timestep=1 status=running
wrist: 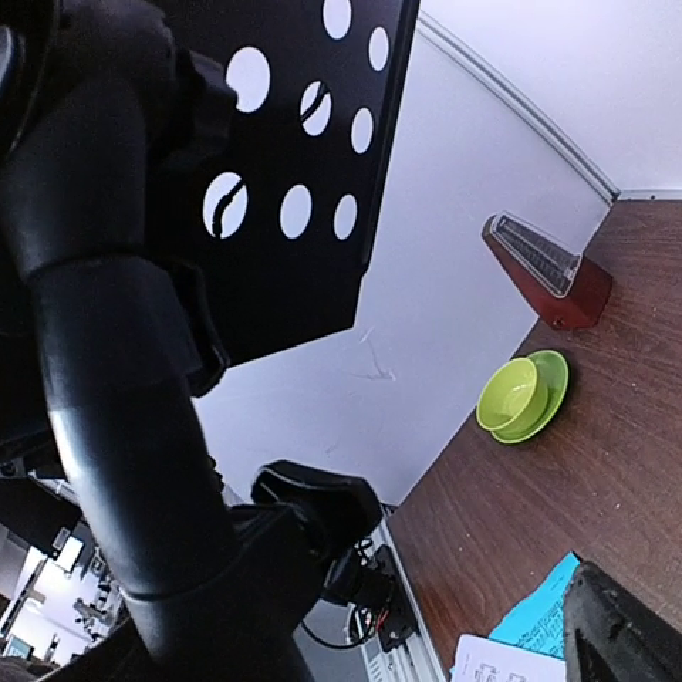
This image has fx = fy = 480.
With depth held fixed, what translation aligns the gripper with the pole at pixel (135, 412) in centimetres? 3.1 centimetres to the left, 5.8 centimetres up
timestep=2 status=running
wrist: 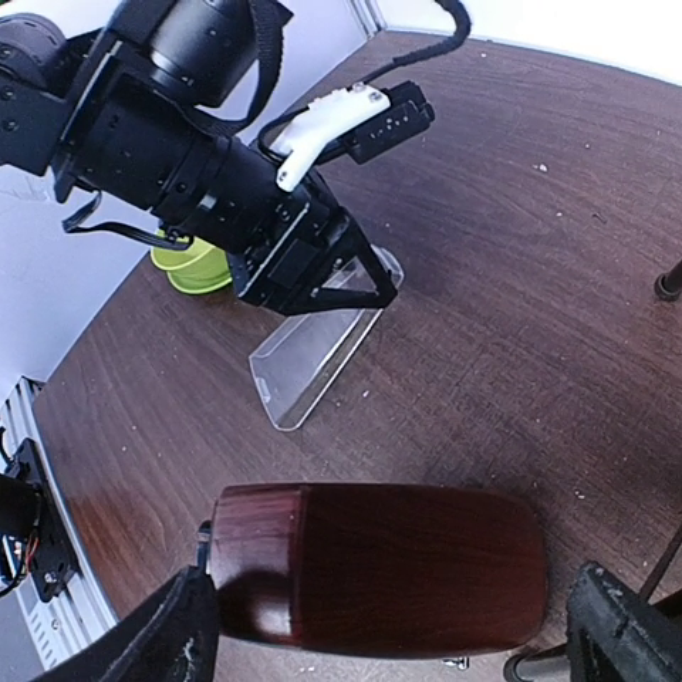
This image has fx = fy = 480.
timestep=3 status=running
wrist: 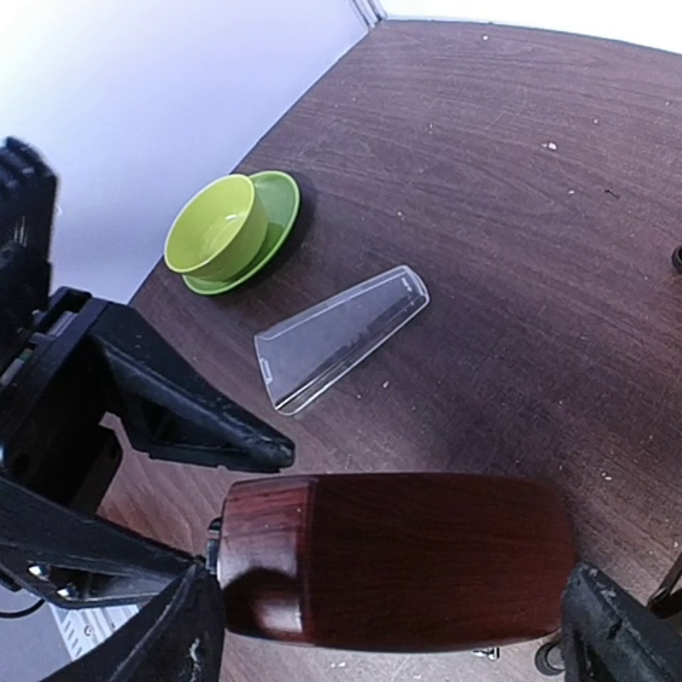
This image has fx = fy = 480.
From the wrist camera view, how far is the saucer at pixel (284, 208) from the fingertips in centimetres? 41.0 centimetres
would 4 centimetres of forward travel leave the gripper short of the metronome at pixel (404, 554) no
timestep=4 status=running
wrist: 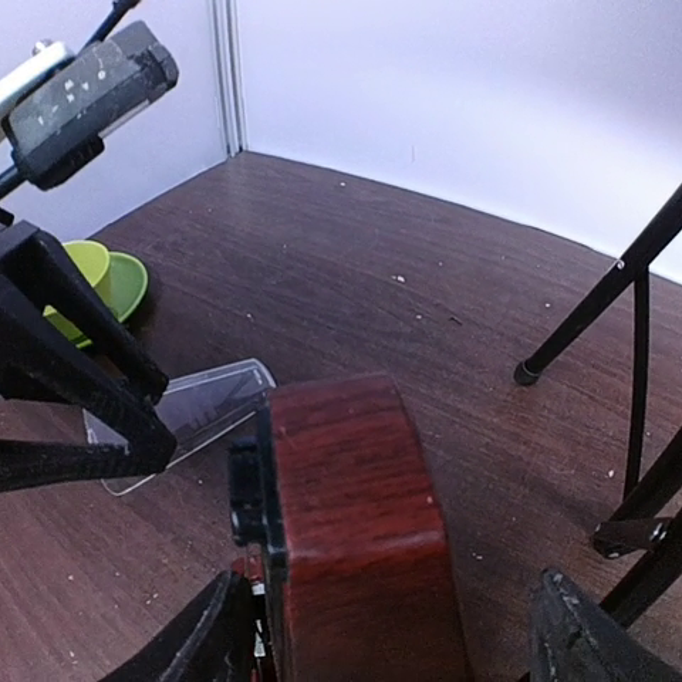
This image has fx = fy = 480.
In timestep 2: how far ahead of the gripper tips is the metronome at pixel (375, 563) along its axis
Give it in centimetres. 1.6 centimetres
